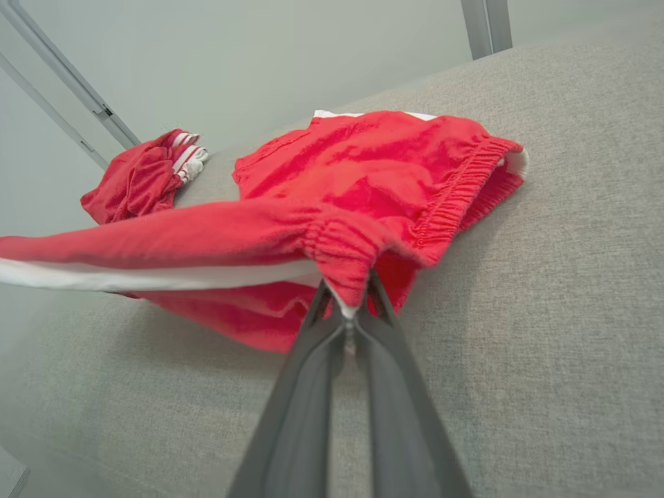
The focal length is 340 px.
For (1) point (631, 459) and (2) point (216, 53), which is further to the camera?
(2) point (216, 53)

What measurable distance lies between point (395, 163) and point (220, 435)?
0.200m

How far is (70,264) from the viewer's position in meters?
0.166

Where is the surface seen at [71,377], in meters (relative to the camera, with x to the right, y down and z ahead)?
(-0.250, 0.123, 0.324)

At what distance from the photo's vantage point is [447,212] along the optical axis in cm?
17.1

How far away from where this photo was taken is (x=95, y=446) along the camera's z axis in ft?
0.852

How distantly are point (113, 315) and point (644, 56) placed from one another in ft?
1.702

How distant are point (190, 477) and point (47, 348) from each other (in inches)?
11.69

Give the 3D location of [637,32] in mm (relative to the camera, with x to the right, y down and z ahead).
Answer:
(261, -185, 273)

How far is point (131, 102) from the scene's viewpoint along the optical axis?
3.079ft

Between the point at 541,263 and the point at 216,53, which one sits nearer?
the point at 541,263

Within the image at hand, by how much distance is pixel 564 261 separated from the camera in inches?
6.60

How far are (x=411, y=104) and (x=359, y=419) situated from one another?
12.11 inches

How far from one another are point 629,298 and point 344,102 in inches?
28.99

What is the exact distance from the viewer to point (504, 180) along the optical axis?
8.03 inches

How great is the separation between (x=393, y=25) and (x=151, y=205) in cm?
54.9

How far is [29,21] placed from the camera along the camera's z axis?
2.686 ft

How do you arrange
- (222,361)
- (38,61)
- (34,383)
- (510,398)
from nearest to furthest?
(510,398)
(222,361)
(34,383)
(38,61)

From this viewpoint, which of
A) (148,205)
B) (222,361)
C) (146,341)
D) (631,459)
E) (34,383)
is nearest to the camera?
(631,459)

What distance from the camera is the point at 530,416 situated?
13.8 centimetres

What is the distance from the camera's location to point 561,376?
140 mm

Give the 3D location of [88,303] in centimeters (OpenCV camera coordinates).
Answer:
(-28.4, 6.3, 39.6)

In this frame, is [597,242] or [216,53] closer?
[597,242]
